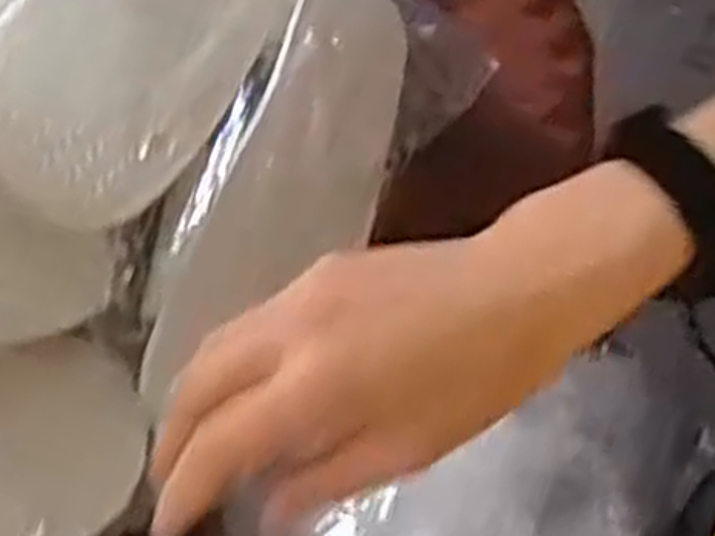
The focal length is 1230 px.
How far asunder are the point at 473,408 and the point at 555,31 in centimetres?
36.2

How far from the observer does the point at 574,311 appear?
39.8cm

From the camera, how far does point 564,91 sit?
686mm

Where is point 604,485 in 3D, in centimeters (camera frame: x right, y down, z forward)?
(11.0, 9.7, 54.8)

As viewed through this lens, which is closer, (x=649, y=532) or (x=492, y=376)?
(x=492, y=376)

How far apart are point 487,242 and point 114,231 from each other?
0.603ft

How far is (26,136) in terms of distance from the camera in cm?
51.5

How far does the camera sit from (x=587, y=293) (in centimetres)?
39.8

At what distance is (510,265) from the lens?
1.327ft

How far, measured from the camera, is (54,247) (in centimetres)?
53.4

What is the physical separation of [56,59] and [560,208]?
0.245m

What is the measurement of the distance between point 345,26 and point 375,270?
0.219 m

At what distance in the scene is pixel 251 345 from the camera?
1.310 feet

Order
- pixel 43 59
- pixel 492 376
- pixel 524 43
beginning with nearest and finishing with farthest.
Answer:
pixel 492 376, pixel 43 59, pixel 524 43

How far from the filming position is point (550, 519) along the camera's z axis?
54.6 centimetres

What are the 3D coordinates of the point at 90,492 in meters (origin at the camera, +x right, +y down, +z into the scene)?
(-0.110, 0.092, 0.515)

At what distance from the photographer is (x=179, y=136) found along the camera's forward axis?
21.75 inches

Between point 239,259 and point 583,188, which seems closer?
point 583,188

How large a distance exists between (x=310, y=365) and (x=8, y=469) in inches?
7.23

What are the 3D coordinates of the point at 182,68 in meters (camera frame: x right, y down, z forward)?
(-0.080, -0.092, 0.566)

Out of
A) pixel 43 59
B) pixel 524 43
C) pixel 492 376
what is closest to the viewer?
pixel 492 376

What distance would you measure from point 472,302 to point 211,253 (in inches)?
7.13
